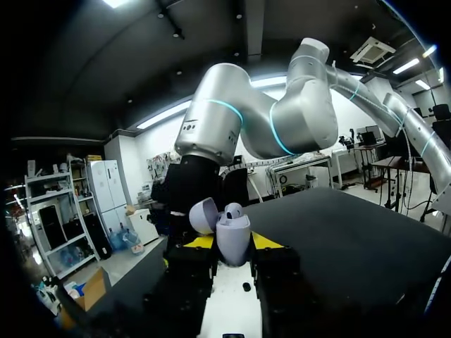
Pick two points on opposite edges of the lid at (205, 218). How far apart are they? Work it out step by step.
Physical size ≈ 2.5 cm
Edges: (197, 202), (212, 233)
Apparent size = √((212 − 197)² + (233 − 202)²) = 34 px
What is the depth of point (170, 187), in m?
0.196
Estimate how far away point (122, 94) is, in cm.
226.7
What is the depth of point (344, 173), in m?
2.915
